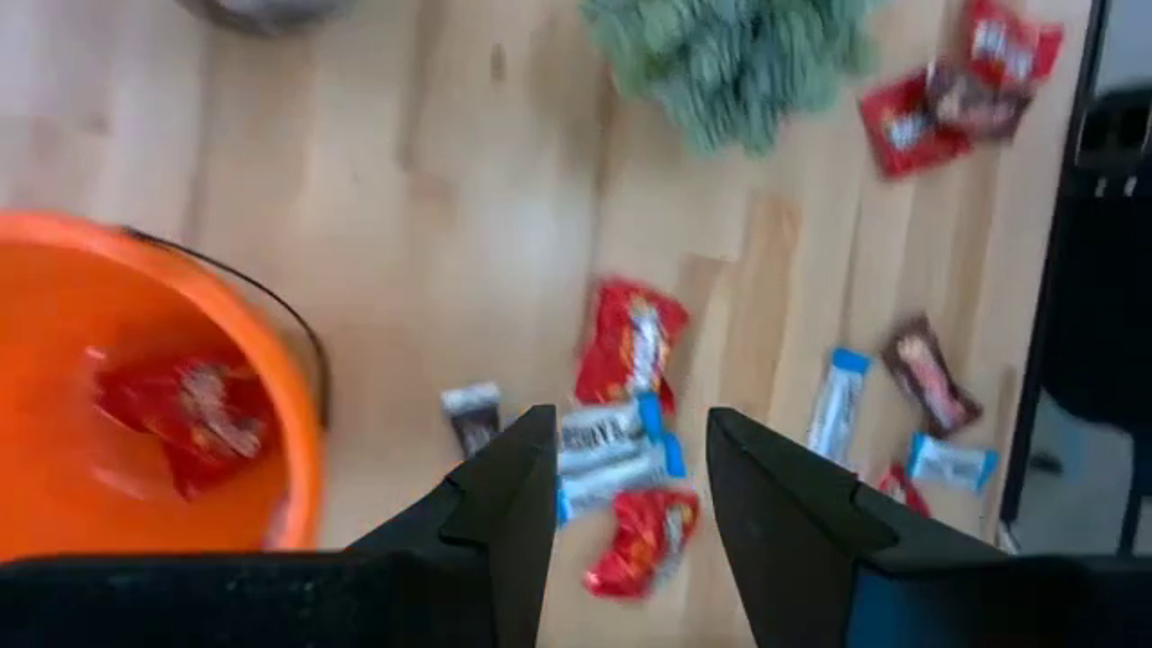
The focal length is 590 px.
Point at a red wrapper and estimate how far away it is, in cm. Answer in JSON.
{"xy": [641, 317], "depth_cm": 35.1}
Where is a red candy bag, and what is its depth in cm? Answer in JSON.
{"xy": [657, 513], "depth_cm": 36.1}
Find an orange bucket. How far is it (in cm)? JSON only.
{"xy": [110, 299], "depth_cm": 24.8}
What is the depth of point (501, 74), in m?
0.331
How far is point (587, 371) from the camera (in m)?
0.355
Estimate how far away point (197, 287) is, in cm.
17.9
